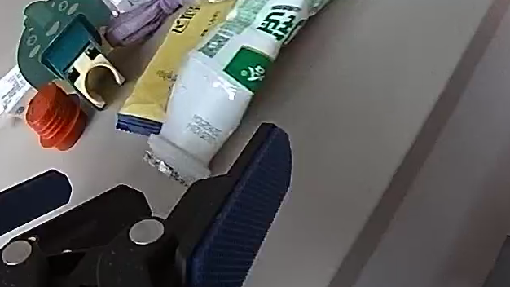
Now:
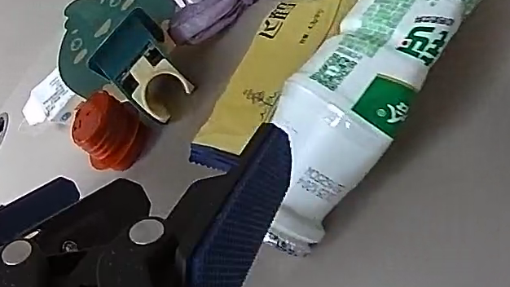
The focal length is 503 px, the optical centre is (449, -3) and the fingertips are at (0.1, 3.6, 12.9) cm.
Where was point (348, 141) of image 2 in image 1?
[221, 94]
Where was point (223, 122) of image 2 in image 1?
[141, 95]
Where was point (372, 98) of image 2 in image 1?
[238, 62]
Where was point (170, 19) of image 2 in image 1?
[106, 25]
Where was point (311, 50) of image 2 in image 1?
[205, 36]
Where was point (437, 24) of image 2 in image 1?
[286, 10]
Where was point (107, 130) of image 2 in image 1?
[55, 112]
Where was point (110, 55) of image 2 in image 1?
[58, 51]
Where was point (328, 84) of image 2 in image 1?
[209, 54]
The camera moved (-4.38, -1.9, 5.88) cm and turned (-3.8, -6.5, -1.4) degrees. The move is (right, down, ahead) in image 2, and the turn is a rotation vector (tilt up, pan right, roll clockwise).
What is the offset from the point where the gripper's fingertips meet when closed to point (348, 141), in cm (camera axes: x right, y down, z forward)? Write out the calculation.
In image 1: (221, 94)
Lens distortion: large, but it has little effect on this depth
With the camera's turn undone = (221, 94) rotated by (3.8, 6.5, 1.4) degrees = (287, 52)
Parallax in y = 52 − 141 = -89 px
Pixels from centre = 52 − (-3) = 55 px
Depth = (focal length × move down − pixels from centre × move ahead) / parallax = (503 × (-1.9) − 55 × 5.88) / (-89) = (-955.7 − 323.4) / (-89) = -1279.1 / (-89) = 14.4 cm
Right of the camera ≈ -3.0 cm
Down from the camera ≈ 4.3 cm
From the fingertips = (right, down, depth) − fingertips = (-3.0, 4.3, 14.4) − (0.1, 3.6, 12.9) = (-3.1, 0.7, 1.5) cm
If I closed now, would that point be between the fingertips? maybe
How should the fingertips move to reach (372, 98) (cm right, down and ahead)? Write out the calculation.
In image 1: (238, 62)
Lens distortion: large, but it has little effect on this depth
With the camera's turn undone = (238, 62) rotated by (3.8, 6.5, 1.4) degrees = (302, 22)
Parallax in y = 22 − 98 = -76 px
Pixels from centre = 22 − (-3) = 25 px
Depth = (focal length × move down − pixels from centre × move ahead) / parallax = (503 × (-1.9) − 25 × 5.88) / (-76) = (-955.7 − 147) / (-76) = -1102.7 / (-76) = 14.5 cm
Right of the camera = (x − centre x) × depth / focal length = (372 − 449) × 14.5 / 503 = -2.2 cm
Down from the camera = (y − centre y) × depth / focal length = (98 − (-3)) × 14.5 / 503 = 2.9 cm
From the fingertips = (right, down, depth) − fingertips = (-2.2, 2.9, 14.5) − (0.1, 3.6, 12.9) = (-2.3, -0.7, 1.6) cm
If I closed now, would that point be between the fingertips? no
